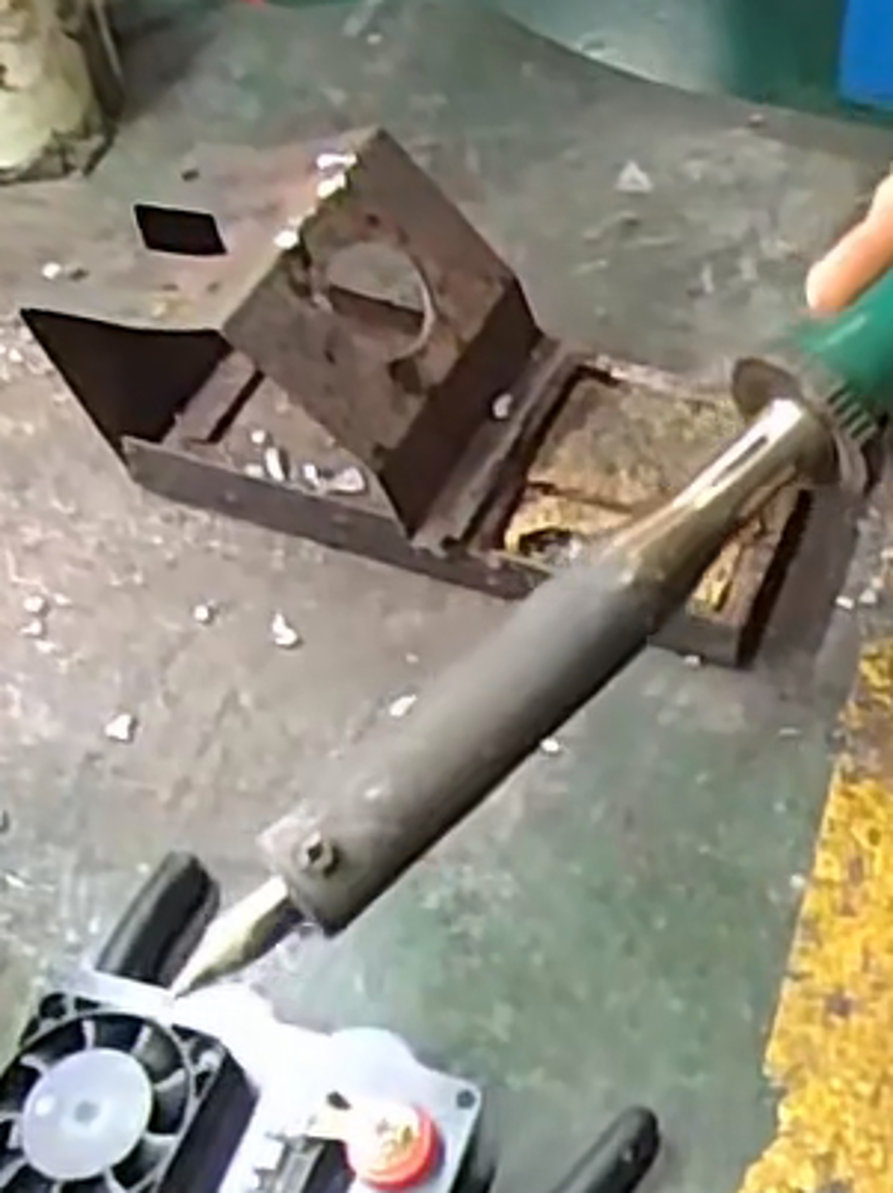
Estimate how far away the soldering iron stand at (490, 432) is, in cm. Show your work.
Edges: (184, 157), (811, 646)
Real size ≈ 19.0 cm
Size in the image = √((811 - 184)² + (646 - 157)²) = 795 px
Focal length ≈ 1680 px
Distance from the camera = focal length × real size / size in the image = 1680 × 19.0 / 795 = 40.2 cm
